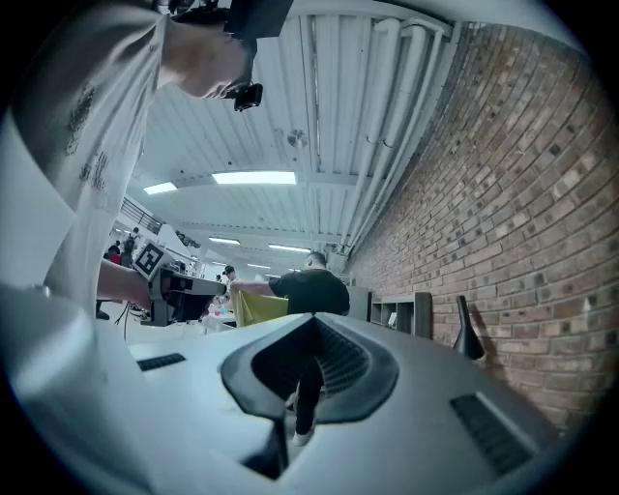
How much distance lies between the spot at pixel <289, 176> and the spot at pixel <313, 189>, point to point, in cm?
75.7 centimeters.
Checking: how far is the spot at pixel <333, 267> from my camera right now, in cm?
409.3 centimeters.
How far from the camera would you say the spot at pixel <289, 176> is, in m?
1.637 meters.
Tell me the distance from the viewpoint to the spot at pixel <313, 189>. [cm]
233.0 centimeters.
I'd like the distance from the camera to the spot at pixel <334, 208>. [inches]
108.5 inches.
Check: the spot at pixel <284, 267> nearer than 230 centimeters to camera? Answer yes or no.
No.
